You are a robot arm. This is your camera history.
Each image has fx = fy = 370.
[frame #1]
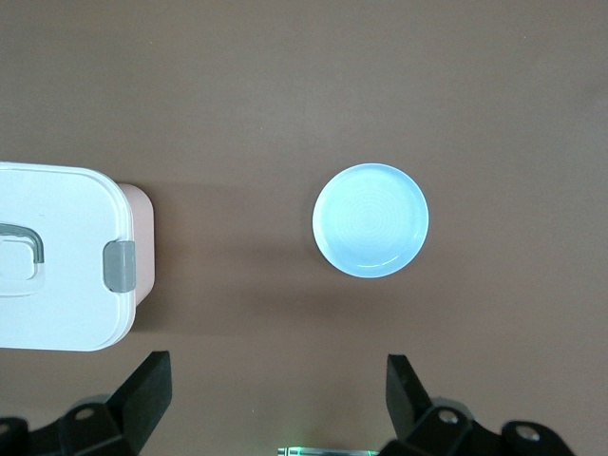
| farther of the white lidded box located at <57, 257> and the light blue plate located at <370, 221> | The light blue plate |
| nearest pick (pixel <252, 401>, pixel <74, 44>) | Pixel <74, 44> |
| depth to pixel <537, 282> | 61.9 centimetres |
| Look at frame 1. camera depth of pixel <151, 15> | 55.7 centimetres |
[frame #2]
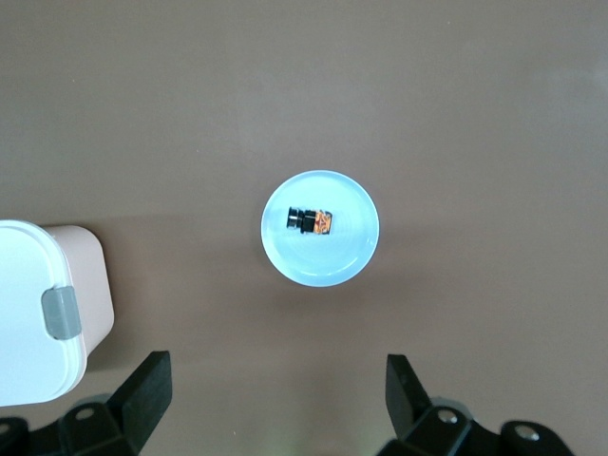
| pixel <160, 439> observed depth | 65.2 centimetres |
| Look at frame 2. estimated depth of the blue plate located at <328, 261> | 59.8 centimetres |
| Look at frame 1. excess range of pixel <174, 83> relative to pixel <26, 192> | 12.9 centimetres |
